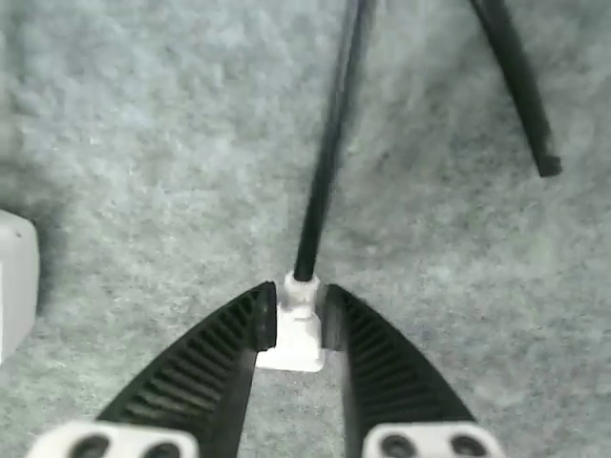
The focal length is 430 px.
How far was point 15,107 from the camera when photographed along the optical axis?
10.9 cm

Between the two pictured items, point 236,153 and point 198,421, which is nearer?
point 198,421

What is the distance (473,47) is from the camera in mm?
99

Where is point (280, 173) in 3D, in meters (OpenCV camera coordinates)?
(-0.010, -0.015, 0.117)

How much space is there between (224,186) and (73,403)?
11.8 cm

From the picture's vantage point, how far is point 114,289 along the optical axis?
0.457 ft

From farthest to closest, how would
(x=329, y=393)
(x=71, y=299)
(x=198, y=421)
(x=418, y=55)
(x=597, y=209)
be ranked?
(x=329, y=393)
(x=71, y=299)
(x=597, y=209)
(x=418, y=55)
(x=198, y=421)

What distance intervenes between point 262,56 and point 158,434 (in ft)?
0.269

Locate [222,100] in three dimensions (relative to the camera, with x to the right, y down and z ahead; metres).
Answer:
(-0.023, -0.032, 0.107)

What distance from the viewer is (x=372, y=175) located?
4.60 inches

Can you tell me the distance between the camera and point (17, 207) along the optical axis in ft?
0.407

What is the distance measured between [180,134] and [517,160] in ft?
0.291

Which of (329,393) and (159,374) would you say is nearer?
(159,374)

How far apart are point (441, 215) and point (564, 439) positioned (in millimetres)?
125

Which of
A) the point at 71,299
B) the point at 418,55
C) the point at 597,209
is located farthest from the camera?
the point at 71,299

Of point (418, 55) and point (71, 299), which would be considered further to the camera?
point (71, 299)

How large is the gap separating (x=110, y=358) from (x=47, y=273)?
1.56 inches

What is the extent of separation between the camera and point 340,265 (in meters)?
0.133

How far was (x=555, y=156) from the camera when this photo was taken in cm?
11.3

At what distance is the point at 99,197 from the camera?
0.400ft

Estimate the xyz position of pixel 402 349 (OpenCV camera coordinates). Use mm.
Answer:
(20, 28, 101)

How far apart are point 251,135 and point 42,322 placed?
10.2cm

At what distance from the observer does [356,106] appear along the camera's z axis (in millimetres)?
107
